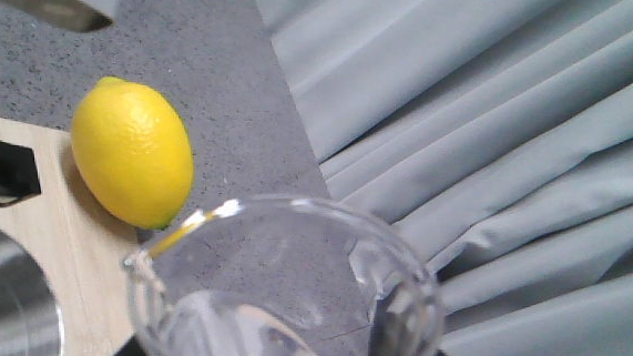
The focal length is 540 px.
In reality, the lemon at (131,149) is 7.6cm wide.
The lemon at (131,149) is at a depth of 28.4cm.
